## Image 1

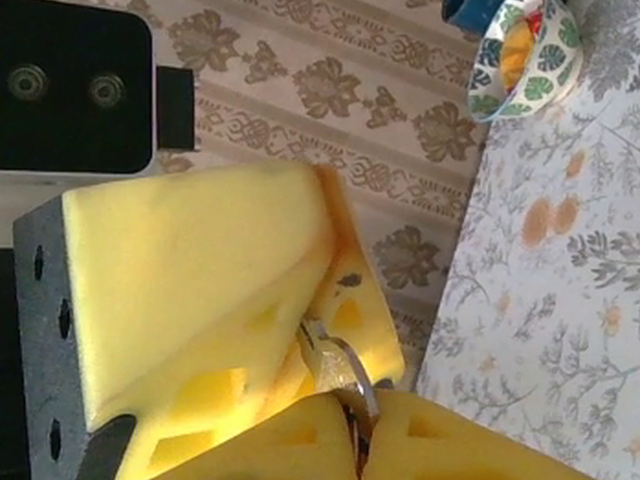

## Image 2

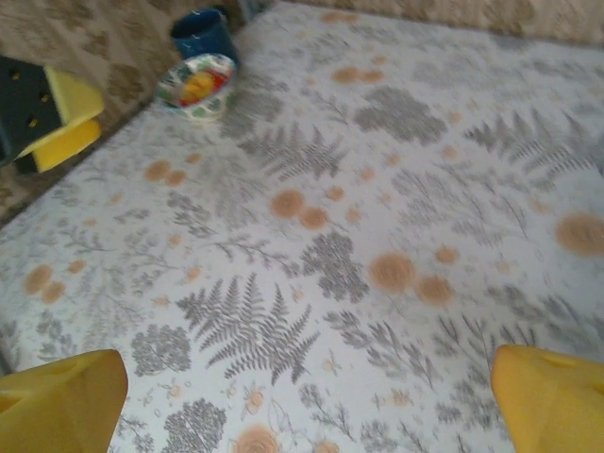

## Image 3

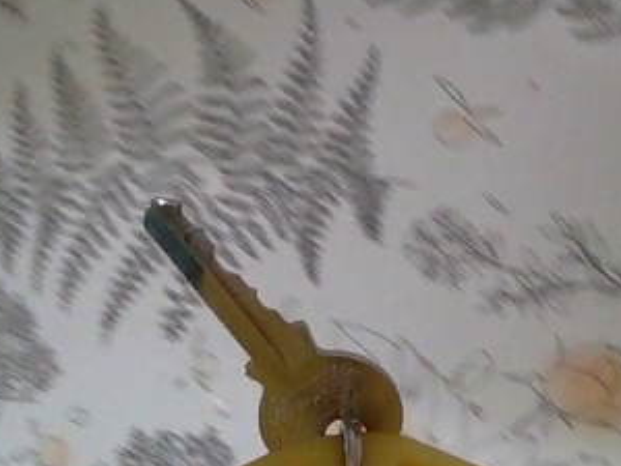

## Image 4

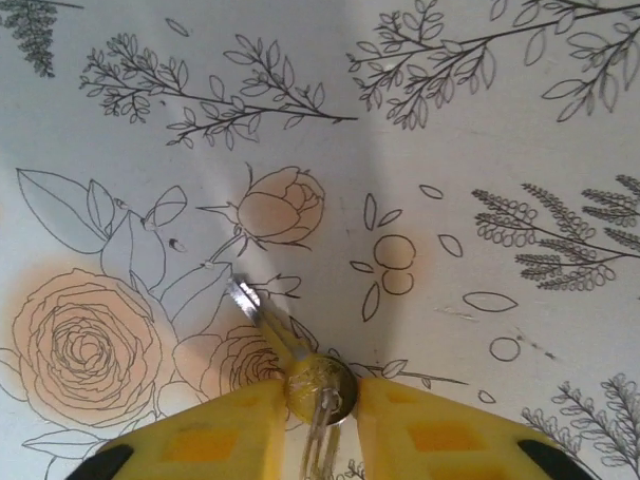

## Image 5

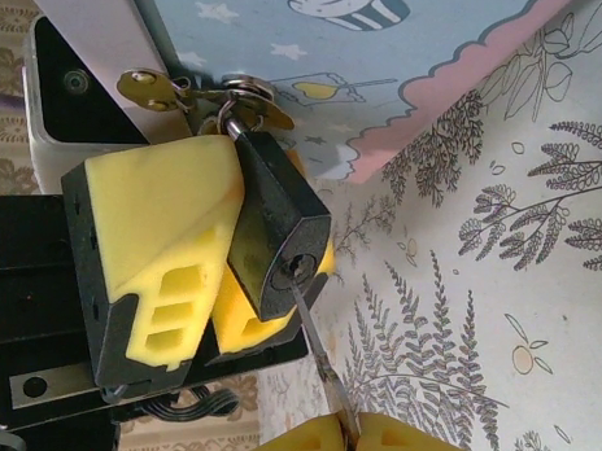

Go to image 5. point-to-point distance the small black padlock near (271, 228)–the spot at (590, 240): 0.072 metres
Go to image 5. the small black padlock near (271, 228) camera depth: 0.102 metres
